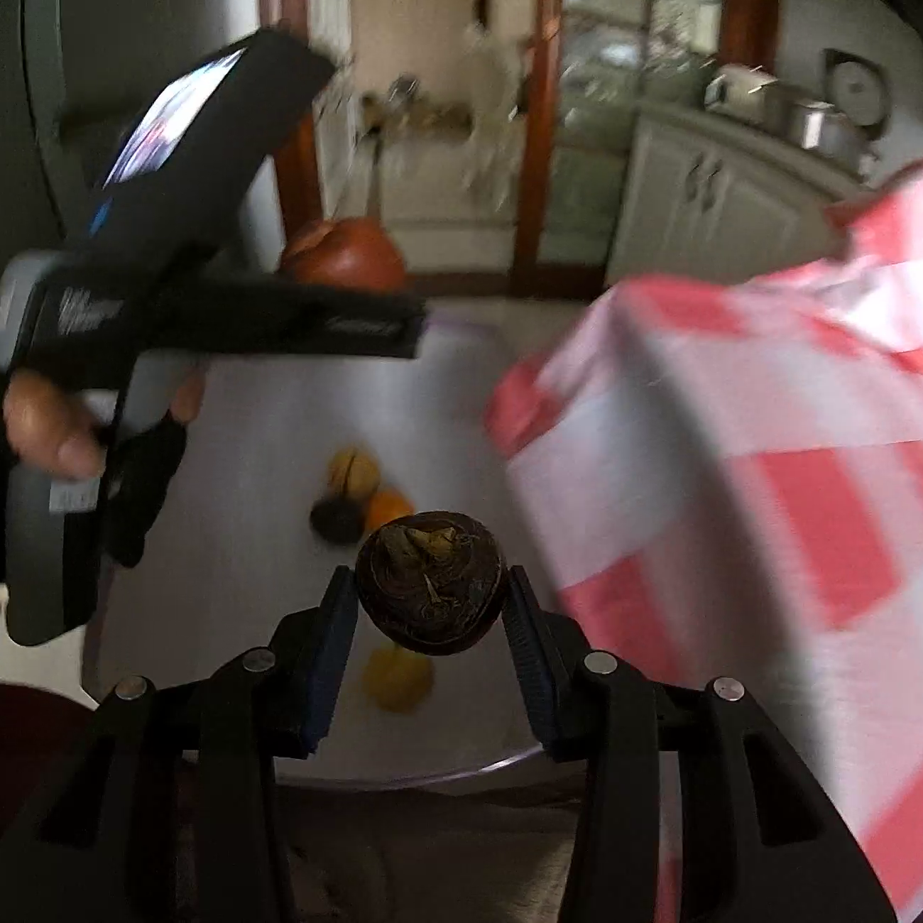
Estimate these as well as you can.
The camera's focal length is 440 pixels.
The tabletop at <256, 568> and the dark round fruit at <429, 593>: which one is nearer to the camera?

dark round fruit

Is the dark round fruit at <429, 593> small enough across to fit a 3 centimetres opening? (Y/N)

N

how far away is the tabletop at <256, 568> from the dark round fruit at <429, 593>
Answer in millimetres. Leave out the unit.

257

